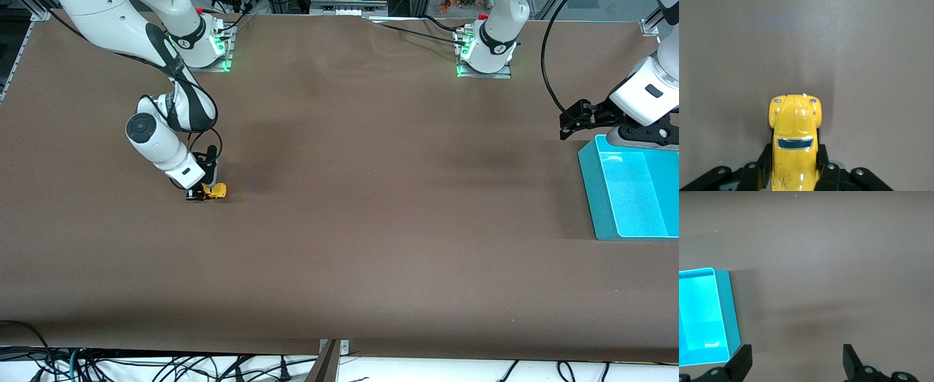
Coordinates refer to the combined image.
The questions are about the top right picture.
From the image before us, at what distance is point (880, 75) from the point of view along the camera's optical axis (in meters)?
0.160

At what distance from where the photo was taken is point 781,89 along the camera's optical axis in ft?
0.504

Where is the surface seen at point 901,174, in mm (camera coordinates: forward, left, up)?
(173, -104, -86)

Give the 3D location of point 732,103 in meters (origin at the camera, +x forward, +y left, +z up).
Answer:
(0.151, 0.070, -0.007)

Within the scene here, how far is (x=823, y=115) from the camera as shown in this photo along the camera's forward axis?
0.159 m

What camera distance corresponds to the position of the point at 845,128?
0.533ft

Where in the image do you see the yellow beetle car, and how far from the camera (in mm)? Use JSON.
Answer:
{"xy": [794, 139], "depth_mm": 123}

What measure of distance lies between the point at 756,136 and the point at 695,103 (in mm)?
64

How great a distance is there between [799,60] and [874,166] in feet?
0.444

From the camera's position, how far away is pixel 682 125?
5.89 inches

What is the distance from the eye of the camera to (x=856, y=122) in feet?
0.534

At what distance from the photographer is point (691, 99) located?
0.485 feet

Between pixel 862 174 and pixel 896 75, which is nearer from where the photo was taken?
pixel 862 174

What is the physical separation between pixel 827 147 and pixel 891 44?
0.398 feet

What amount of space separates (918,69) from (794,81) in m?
0.127

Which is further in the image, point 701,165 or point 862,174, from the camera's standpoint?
point 701,165

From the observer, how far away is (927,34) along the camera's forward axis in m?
0.160
